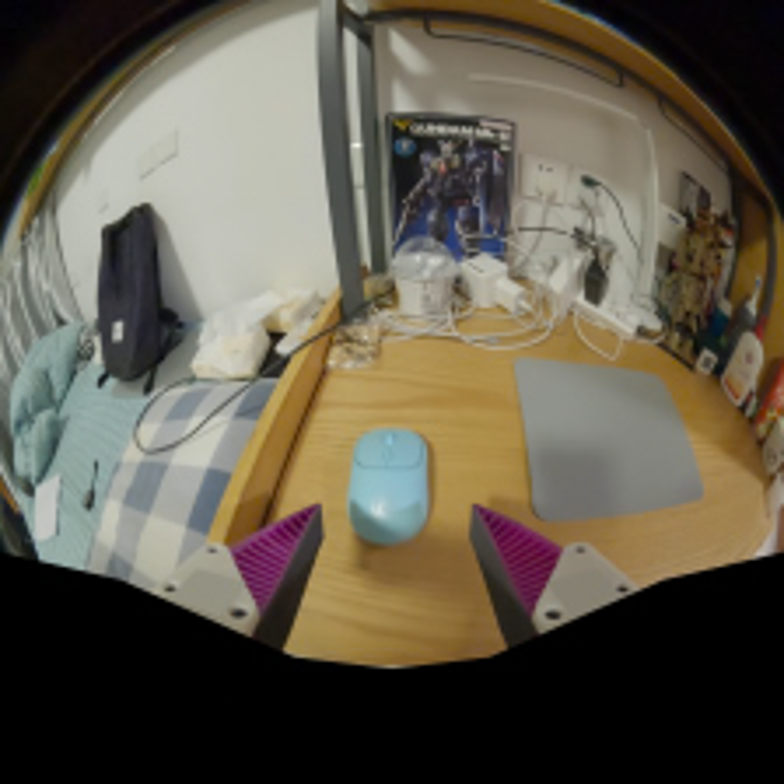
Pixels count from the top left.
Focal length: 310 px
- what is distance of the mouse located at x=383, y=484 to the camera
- 0.233 meters
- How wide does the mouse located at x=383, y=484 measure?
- 0.062 meters
